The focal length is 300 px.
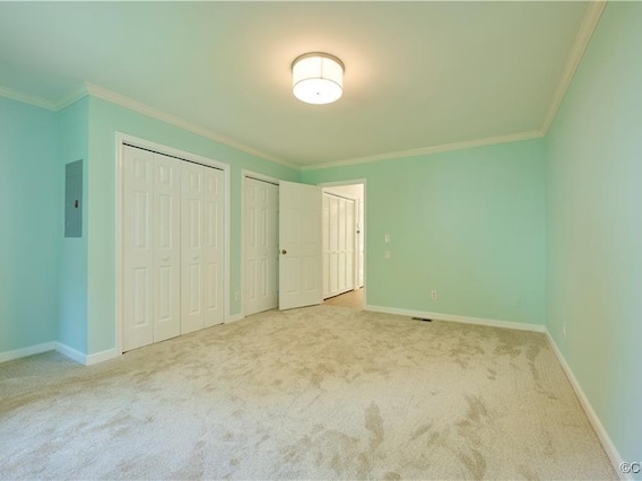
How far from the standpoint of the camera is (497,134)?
11.9 ft

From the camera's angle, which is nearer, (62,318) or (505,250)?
(62,318)

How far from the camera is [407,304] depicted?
4389mm

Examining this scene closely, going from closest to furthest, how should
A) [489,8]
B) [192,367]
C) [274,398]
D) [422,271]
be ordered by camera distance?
[489,8], [274,398], [192,367], [422,271]

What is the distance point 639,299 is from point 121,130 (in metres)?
3.83

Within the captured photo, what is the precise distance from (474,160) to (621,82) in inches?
101

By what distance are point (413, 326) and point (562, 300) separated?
1588 mm

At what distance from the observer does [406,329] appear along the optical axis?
3684 millimetres

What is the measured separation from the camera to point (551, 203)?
127 inches

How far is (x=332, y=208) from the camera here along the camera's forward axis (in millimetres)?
5942

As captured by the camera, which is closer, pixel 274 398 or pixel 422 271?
pixel 274 398

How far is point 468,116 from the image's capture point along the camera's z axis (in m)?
3.12

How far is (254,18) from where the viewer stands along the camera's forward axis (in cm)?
179

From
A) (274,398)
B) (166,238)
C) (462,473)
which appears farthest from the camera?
(166,238)

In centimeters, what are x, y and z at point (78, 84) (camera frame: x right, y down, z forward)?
(-203, -131, 260)

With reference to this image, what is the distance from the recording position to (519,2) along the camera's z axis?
64.1 inches

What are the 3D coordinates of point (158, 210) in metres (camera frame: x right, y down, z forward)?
(-1.69, -0.31, 3.22)

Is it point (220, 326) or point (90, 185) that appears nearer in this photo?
point (90, 185)

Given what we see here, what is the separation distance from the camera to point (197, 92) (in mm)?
2703

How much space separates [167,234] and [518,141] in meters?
4.23

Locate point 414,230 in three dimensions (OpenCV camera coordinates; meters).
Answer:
(1.35, -0.14, 4.35)

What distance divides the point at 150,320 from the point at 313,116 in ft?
8.88

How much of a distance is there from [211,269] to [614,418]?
12.1 feet
